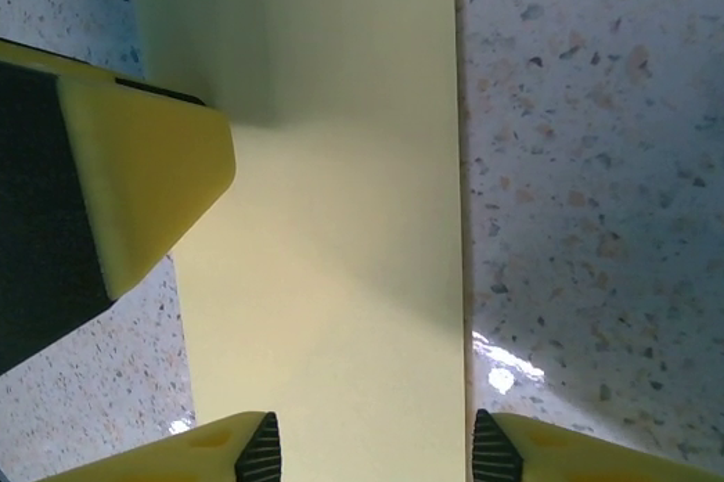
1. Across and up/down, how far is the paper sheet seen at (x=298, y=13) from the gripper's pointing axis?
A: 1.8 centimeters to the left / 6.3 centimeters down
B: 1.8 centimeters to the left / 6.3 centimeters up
B
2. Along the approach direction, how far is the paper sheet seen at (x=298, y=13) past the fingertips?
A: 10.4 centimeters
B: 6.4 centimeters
B
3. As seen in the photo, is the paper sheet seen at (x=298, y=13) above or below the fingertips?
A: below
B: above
B
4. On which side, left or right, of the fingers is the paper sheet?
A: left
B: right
A
